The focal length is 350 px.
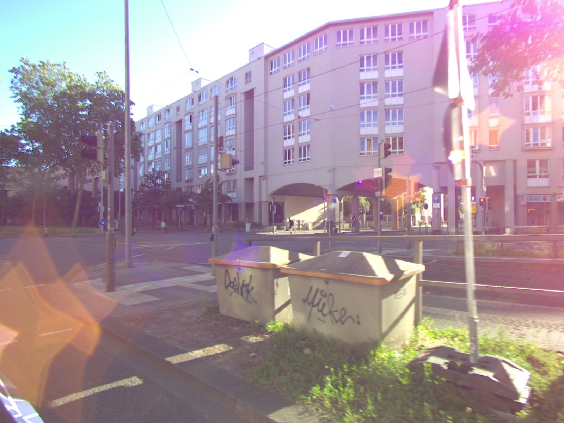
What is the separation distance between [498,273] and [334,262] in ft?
15.6

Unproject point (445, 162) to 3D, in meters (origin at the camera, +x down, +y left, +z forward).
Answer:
(-4.42, -15.00, 32.40)

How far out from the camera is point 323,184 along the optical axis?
35784 mm

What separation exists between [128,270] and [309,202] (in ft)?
126

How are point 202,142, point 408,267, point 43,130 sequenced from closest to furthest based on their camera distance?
point 408,267
point 43,130
point 202,142

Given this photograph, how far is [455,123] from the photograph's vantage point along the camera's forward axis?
2735 millimetres

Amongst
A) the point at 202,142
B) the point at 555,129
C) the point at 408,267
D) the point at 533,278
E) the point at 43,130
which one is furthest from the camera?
the point at 202,142

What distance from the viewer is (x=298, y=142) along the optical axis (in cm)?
3859

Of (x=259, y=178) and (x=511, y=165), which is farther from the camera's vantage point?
(x=259, y=178)

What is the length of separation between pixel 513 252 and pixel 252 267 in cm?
969

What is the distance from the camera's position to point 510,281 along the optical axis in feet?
25.8

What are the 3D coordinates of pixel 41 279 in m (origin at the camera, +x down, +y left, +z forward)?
(1.63, 5.99, 8.74)

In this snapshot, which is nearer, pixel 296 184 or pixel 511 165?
pixel 511 165

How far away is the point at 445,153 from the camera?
106 feet

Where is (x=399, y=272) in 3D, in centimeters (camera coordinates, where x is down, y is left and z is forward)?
(158, -317, 947)

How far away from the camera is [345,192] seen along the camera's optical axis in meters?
36.2

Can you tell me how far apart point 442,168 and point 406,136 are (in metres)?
4.38

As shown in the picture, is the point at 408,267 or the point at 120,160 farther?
the point at 120,160

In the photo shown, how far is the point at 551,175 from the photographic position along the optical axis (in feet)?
100

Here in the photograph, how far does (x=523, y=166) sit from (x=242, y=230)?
29.3m

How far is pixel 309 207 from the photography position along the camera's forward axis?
47.1 meters

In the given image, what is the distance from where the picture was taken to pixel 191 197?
1813 inches

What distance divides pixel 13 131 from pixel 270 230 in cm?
3622
